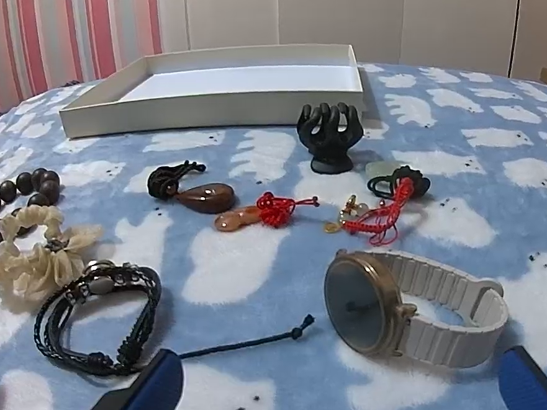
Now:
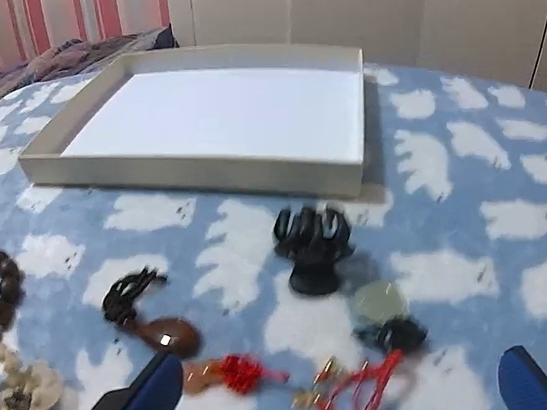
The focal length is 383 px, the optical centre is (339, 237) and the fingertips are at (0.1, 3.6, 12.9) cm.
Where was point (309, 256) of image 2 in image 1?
[328, 133]
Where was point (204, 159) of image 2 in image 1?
[232, 94]
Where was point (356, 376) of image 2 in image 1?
[375, 211]
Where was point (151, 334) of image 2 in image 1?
[192, 195]
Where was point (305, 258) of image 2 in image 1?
[325, 134]
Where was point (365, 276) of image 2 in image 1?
[372, 160]
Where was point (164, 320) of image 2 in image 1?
[205, 185]
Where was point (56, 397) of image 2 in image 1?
[95, 239]
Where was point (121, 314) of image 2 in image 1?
[164, 182]
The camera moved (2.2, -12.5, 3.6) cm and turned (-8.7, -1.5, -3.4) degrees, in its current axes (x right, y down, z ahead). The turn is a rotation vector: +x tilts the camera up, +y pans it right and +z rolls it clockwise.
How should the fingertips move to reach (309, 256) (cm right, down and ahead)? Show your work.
Same point in image 1: (328, 133)
Lens distortion: small
Without the rotation = (328, 133) rotated by (8.7, 1.5, 3.4) degrees = (346, 67)
Disparity in y = 67 − 256 = -189 px
Pixels from centre = 67 − 237 = -170 px
Depth = (focal length × move down − pixels from centre × move ahead) ÷ disparity = (383 × (-12.5) − (-170) × 3.6) ÷ (-189) = (-4787.5 − (-612)) ÷ (-189) = -4175.5 ÷ (-189) = 22.1 cm
Right of the camera = (x − centre x) × depth ÷ focal length = (309 − 339) × 22.1 ÷ 383 = -1.7 cm
Down from the camera = (y − centre y) × depth ÷ focal length = (256 − 237) × 22.1 ÷ 383 = 1.1 cm
From the fingertips = (right, down, depth) − fingertips = (-1.7, 1.1, 22.1) − (0.1, 3.6, 12.9) = (-1.8, -2.5, 9.2) cm
Between the fingers? no
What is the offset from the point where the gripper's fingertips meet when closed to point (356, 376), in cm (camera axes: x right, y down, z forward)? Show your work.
Same point in image 1: (375, 211)
Lens distortion: small
Without the rotation = (375, 211) rotated by (8.7, 1.5, 3.4) degrees = (389, 154)
Disparity in y = 154 − 376 = -222 px
Pixels from centre = 154 − 237 = -83 px
Depth = (focal length × move down − pixels from centre × move ahead) ÷ disparity = (383 × (-12.5) − (-83) × 3.6) ÷ (-222) = (-4787.5 − (-298.8)) ÷ (-222) = -4488.7 ÷ (-222) = 20.2 cm
Right of the camera ≈ 1.0 cm
Down from the camera ≈ 7.8 cm
From the fingertips = (right, down, depth) − fingertips = (1.0, 7.8, 20.2) − (0.1, 3.6, 12.9) = (0.9, 4.2, 7.3) cm
Between the fingers? no
